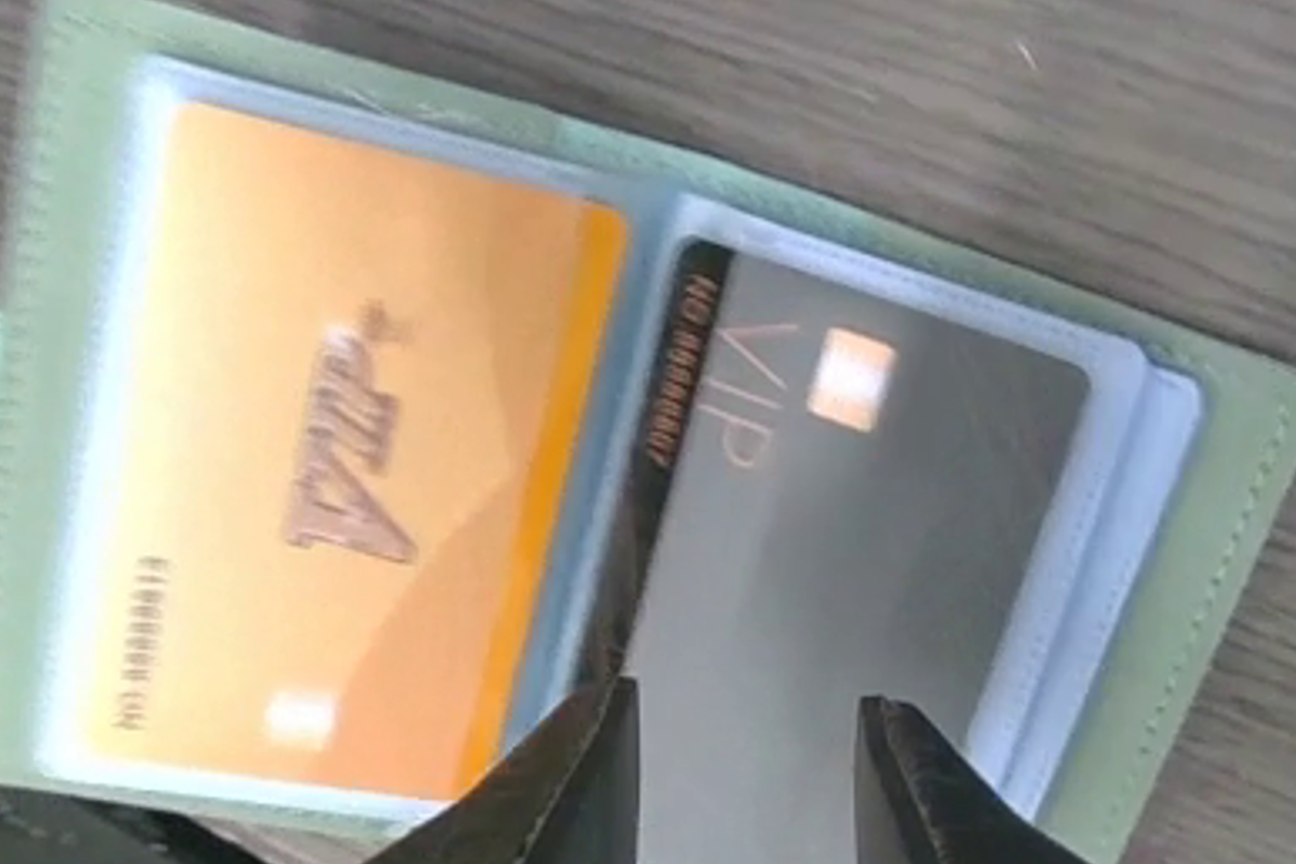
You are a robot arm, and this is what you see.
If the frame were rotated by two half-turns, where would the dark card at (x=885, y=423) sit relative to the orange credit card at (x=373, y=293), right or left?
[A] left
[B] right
B
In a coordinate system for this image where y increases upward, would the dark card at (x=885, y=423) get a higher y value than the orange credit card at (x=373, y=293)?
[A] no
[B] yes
A
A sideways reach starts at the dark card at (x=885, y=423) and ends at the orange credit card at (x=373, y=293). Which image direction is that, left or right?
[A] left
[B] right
A
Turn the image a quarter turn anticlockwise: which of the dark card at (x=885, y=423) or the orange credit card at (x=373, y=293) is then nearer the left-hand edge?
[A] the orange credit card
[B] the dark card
A
